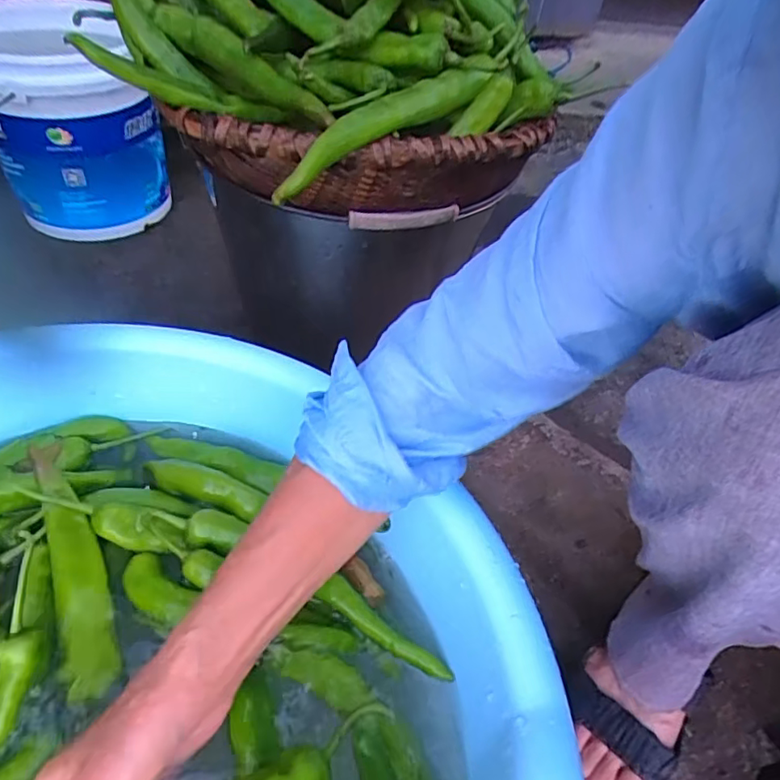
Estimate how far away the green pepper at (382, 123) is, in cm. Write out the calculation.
Opposite edges: (273, 193), (489, 76)
True size ≈ 18.6 cm
Size in pixels = √((489 - 273)² + (193 - 76)²) = 246 px
Focal length ≈ 570 px
Distance = focal length × true size / size in pixels = 570 × 18.6 / 246 = 43.1 cm
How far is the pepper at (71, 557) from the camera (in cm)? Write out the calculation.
Opposite edges: (59, 445), (94, 699)
True size ≈ 17.3 cm
Size in pixels = √((94 - 59)² + (699 - 445)²) = 256 px
Distance = focal length × true size / size in pixels = 570 × 17.3 / 256 = 38.5 cm
